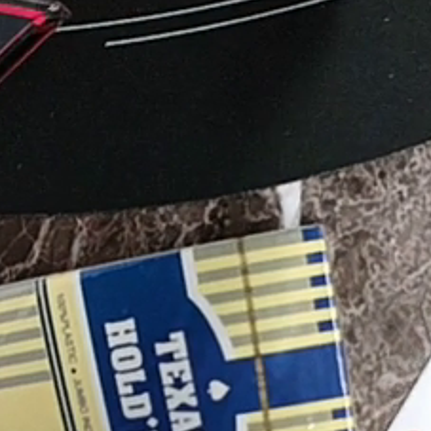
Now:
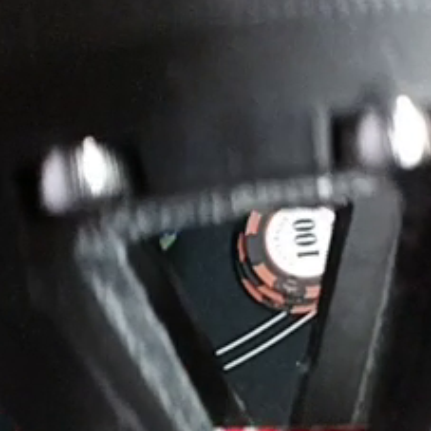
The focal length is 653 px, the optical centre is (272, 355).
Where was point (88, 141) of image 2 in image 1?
out of view
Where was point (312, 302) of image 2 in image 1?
out of view
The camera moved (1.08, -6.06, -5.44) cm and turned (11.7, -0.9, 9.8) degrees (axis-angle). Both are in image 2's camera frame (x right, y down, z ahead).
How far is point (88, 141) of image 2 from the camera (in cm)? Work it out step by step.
Match in image 1: out of view, so can't triangulate
Estimated depth: about 3.9 cm
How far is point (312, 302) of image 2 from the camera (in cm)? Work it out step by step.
Match in image 1: out of view, so can't triangulate
Estimated depth: about 21.4 cm
